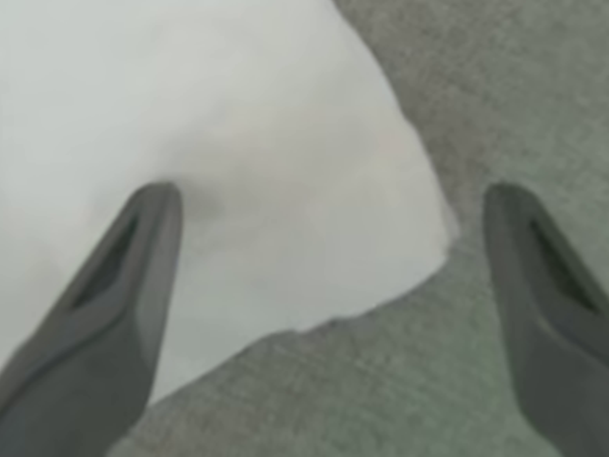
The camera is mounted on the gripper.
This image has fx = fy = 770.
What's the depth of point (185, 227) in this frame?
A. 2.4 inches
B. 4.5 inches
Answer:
B. 4.5 inches
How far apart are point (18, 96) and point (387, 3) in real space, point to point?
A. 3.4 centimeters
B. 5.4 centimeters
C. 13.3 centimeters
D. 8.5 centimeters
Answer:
B. 5.4 centimeters
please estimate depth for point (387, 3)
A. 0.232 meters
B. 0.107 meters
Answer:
B. 0.107 meters
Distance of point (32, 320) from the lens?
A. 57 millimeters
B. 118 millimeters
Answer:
B. 118 millimeters
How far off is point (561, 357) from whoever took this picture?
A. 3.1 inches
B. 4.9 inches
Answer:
A. 3.1 inches
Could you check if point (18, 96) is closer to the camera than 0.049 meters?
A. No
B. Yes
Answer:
A. No
